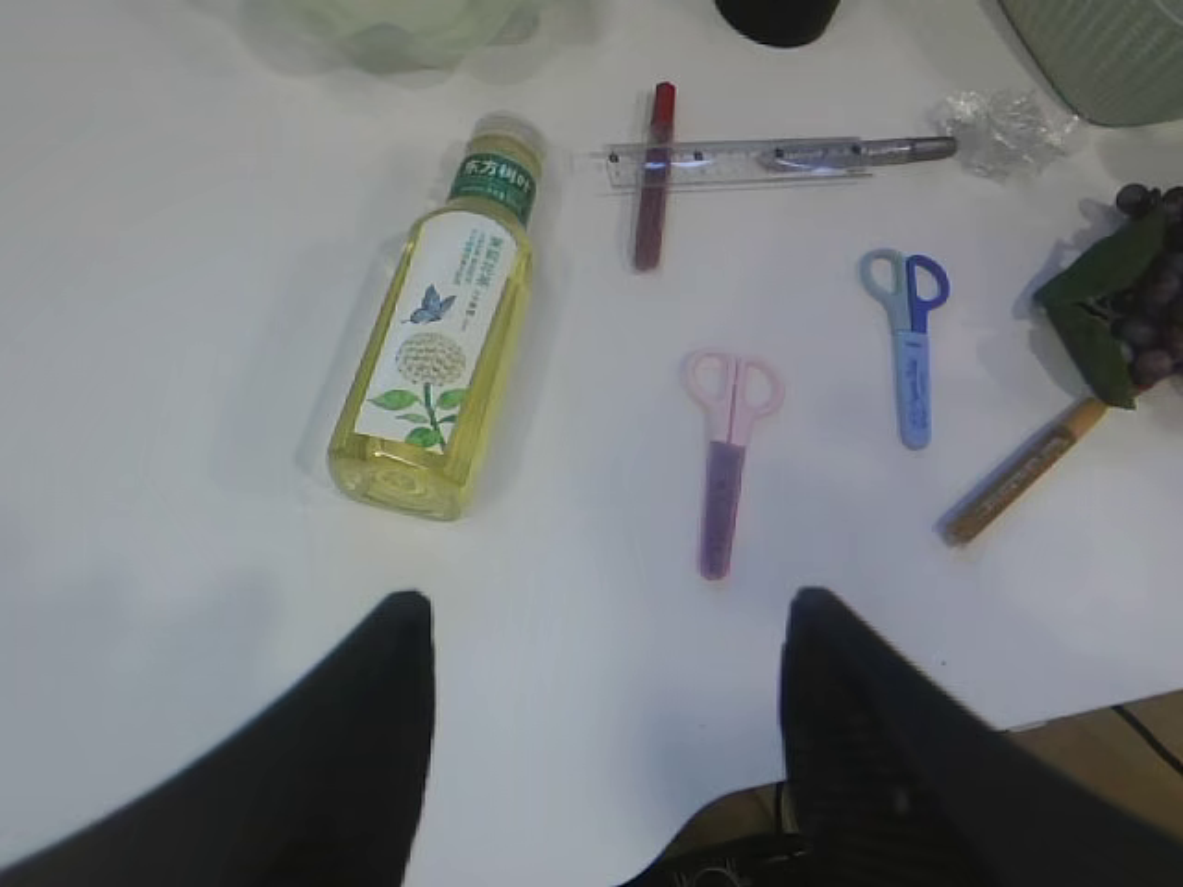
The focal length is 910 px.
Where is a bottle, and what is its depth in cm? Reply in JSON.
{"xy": [409, 444], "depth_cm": 36.4}
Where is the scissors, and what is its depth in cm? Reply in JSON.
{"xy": [901, 300], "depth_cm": 51.4}
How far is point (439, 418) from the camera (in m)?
0.370
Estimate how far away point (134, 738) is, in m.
0.359
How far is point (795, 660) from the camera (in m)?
0.111
